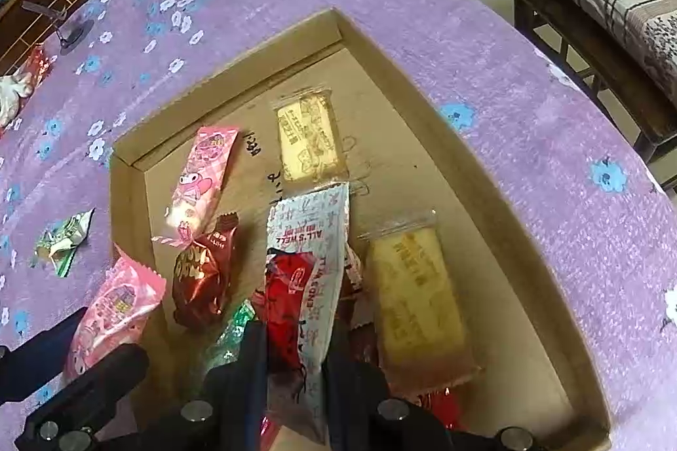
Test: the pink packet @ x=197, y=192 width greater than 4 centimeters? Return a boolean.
False
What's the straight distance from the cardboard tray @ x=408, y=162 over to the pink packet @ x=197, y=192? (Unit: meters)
0.134 meters
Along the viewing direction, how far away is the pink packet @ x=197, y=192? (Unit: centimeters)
25.7 centimeters
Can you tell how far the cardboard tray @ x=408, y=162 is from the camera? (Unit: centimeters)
22.4 centimeters
